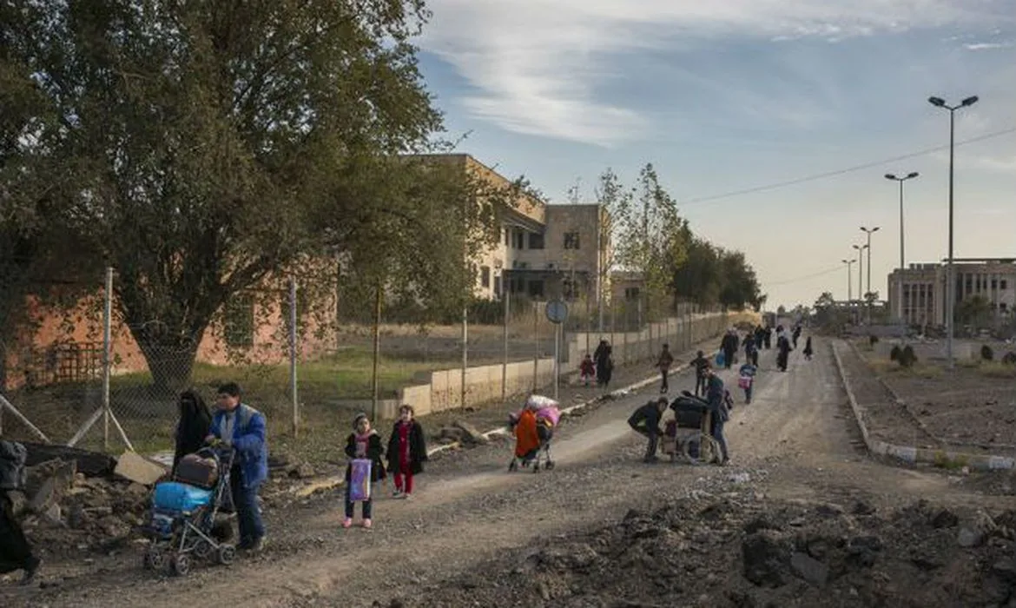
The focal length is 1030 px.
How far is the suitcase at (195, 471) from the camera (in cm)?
847.7
